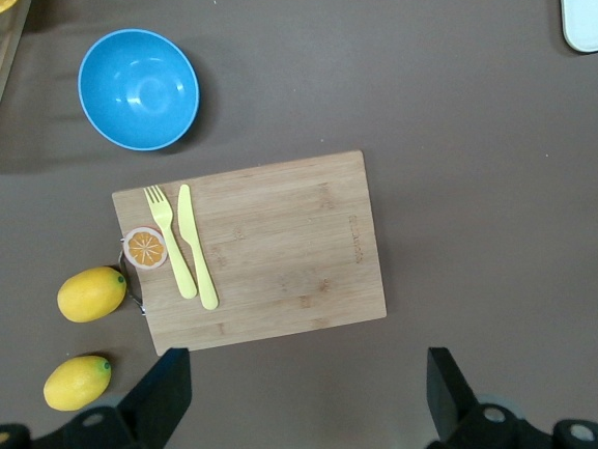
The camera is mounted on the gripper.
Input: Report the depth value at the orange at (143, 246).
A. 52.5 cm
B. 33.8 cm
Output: A
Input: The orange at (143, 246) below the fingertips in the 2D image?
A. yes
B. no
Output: B
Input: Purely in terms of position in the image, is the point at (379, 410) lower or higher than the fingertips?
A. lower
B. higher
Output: A
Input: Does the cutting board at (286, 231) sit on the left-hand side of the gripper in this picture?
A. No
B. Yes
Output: B
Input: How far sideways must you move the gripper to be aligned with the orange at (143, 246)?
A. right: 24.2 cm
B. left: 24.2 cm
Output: B
